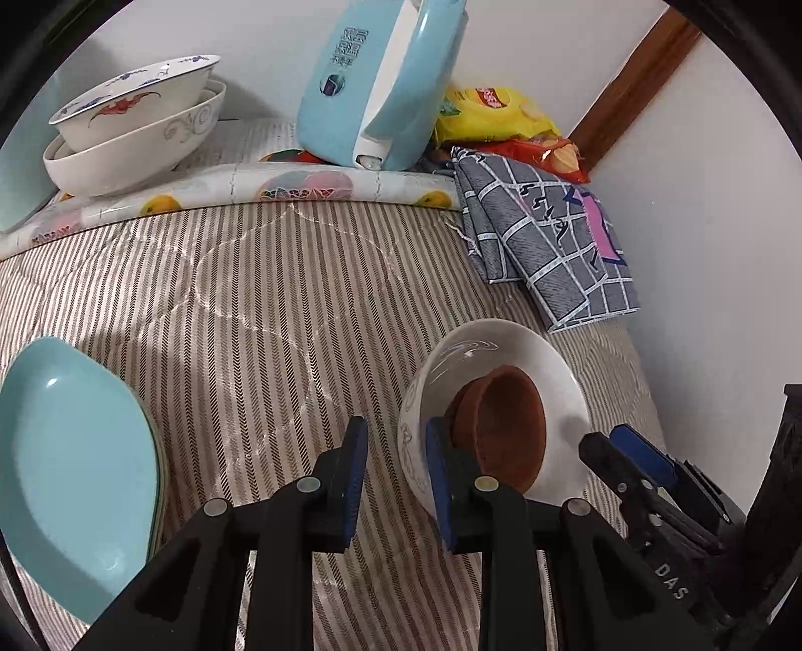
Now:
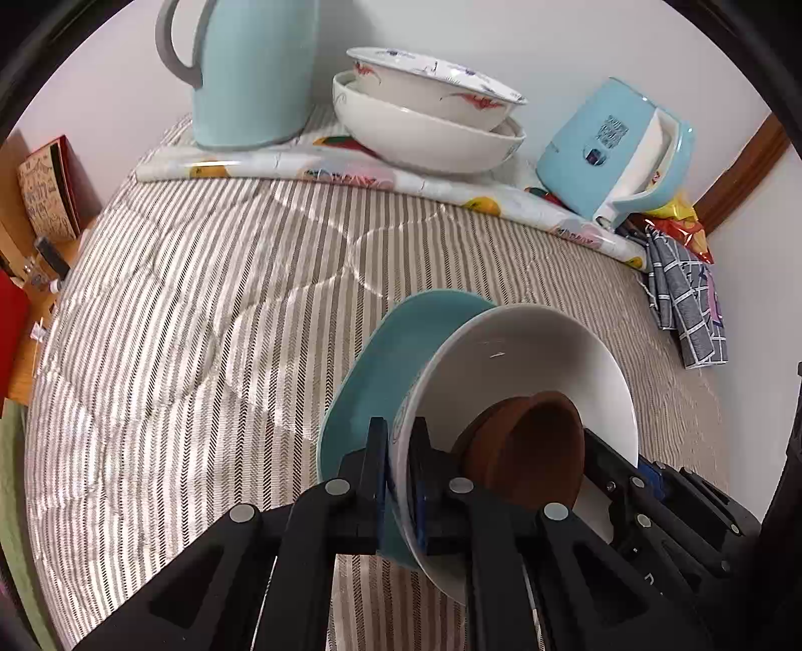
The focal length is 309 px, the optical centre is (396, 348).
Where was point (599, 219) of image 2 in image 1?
[360, 159]
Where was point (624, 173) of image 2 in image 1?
[374, 87]
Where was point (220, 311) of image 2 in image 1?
out of view
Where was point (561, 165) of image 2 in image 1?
[304, 113]
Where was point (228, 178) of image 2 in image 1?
[2, 261]
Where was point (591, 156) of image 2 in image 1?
[329, 86]
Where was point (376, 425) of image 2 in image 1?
on the gripper
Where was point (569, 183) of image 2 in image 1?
[314, 129]
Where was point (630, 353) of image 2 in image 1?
[390, 335]
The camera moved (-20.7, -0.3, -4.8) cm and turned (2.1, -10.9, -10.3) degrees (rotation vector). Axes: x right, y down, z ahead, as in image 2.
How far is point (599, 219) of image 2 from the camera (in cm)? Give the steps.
Match in image 1: (360, 159)
Lens distortion: too large to triangulate
Depth by eye: about 29.5 cm
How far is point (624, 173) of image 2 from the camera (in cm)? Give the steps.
Match in image 1: (374, 87)
Lens distortion: too large to triangulate
Depth by eye: about 23.8 cm
